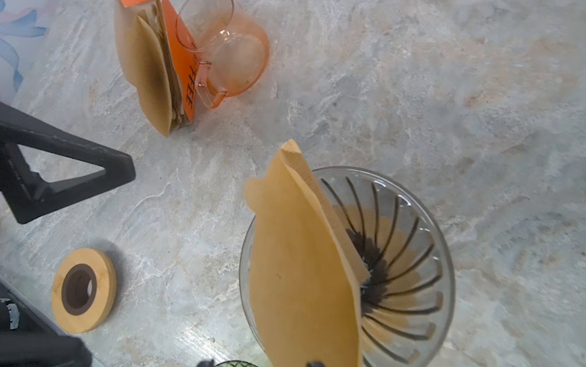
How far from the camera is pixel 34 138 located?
0.488 ft

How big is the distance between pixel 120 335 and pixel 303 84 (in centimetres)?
37.2

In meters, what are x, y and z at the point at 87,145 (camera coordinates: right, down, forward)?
(-0.105, -0.018, 0.158)

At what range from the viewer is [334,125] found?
0.39 metres

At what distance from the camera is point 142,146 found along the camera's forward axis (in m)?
0.46

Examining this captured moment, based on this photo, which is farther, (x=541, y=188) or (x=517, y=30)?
(x=517, y=30)

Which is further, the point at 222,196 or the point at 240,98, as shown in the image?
the point at 240,98

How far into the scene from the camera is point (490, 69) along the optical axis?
35.5 centimetres

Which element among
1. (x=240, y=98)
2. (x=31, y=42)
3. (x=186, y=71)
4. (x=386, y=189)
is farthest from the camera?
(x=31, y=42)

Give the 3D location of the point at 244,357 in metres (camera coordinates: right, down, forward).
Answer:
(-0.054, 0.175, 0.346)

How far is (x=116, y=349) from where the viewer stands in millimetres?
389

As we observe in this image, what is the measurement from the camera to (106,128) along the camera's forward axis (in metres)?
0.49

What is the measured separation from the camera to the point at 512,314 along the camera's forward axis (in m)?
0.30

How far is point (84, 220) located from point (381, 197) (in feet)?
1.46

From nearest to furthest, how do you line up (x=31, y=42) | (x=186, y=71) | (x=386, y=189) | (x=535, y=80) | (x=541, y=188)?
(x=386, y=189), (x=541, y=188), (x=535, y=80), (x=186, y=71), (x=31, y=42)

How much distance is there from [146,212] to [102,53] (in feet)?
0.95

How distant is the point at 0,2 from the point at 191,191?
55.5cm

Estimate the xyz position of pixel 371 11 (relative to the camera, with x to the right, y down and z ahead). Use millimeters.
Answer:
(90, -191, 409)

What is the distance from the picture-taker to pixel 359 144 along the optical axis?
1.222ft

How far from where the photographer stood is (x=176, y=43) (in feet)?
1.23

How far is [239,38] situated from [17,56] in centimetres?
50.9

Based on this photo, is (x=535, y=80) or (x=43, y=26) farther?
(x=43, y=26)

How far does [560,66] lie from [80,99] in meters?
0.63
